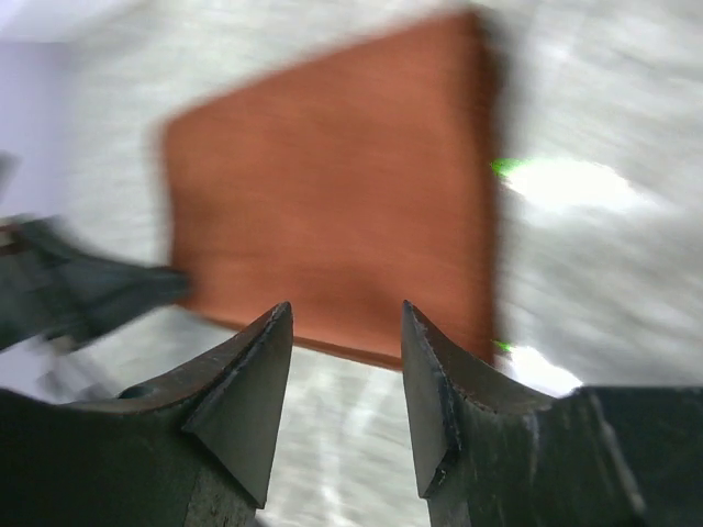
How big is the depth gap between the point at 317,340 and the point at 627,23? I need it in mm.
98 mm
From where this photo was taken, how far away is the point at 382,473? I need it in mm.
241 mm
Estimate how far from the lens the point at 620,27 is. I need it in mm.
162 mm
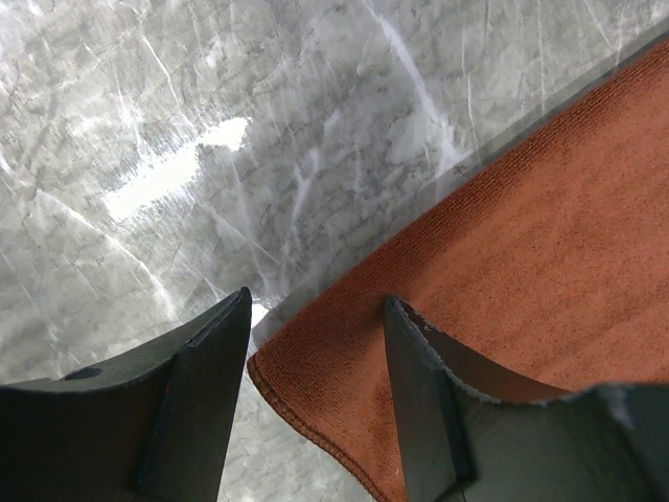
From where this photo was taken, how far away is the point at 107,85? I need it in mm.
133 mm
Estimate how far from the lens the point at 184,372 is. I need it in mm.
85 mm
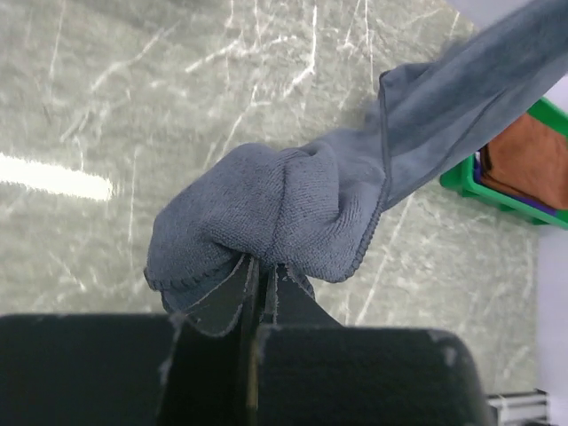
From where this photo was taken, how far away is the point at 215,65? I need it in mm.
407 mm
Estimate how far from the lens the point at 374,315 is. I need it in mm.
501 mm
